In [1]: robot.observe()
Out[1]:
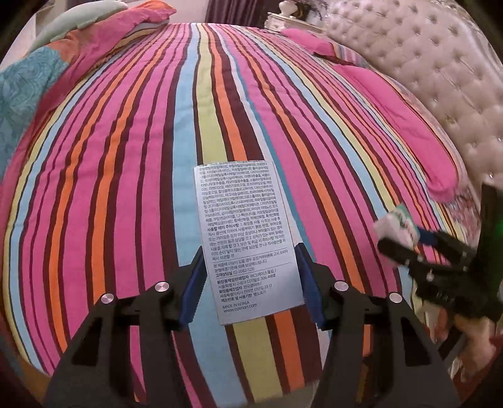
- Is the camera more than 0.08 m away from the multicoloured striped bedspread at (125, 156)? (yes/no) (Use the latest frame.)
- Yes.
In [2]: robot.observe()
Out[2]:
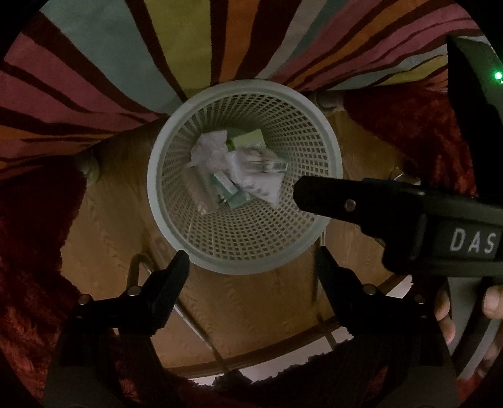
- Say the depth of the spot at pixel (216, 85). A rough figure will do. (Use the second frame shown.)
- The spot at pixel (216, 85) lies at roughly 0.17 m from the camera.
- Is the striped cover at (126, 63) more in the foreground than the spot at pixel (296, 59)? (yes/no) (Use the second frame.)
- Yes.
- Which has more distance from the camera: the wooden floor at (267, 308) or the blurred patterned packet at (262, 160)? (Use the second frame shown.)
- Comparing how far the blurred patterned packet at (262, 160) and the wooden floor at (267, 308) are from the camera, the farther is the wooden floor.
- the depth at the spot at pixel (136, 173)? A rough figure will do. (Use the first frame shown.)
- The estimated depth of the spot at pixel (136, 173) from the camera is 0.19 m.
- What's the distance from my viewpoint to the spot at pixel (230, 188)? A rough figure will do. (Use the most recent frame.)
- By my estimate, the spot at pixel (230, 188) is 0.32 m from the camera.
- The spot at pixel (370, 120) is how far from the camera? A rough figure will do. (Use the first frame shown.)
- The estimated depth of the spot at pixel (370, 120) from the camera is 0.43 m.
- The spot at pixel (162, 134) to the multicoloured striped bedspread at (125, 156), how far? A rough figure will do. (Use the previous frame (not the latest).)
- In the real scene, the spot at pixel (162, 134) and the multicoloured striped bedspread at (125, 156) are separated by 0.06 m, point to point.
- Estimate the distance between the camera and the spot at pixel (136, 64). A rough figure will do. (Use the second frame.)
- The camera is separated from the spot at pixel (136, 64) by 0.07 m.
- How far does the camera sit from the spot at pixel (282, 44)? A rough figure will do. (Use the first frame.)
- The depth at the spot at pixel (282, 44) is 0.69 m.
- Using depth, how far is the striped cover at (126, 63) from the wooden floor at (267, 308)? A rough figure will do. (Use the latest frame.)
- Between the striped cover at (126, 63) and the wooden floor at (267, 308), the distance is 0.70 m.
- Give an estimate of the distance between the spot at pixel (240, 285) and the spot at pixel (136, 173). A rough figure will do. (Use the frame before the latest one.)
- A string stretched from the spot at pixel (240, 285) to the spot at pixel (136, 173) would measure 0.18 m.
